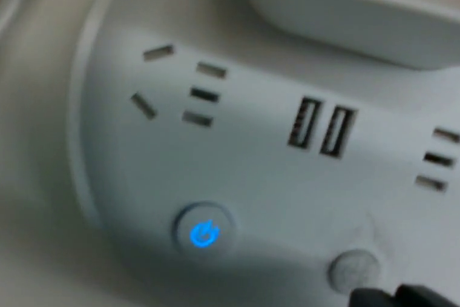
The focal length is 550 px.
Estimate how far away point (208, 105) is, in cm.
15.6
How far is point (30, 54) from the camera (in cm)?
16.8
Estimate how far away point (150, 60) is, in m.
0.16
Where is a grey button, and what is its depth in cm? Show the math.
Pixel: (204, 231)
Opposite edges: (175, 239), (233, 220)
Span in the image = √((233 − 175)² + (239 − 220)²) = 61 px
Physical span ≈ 1.8 cm
Distance = focal length × physical span ÷ span in the image = 550 × 1.8 ÷ 61 = 16.2 cm
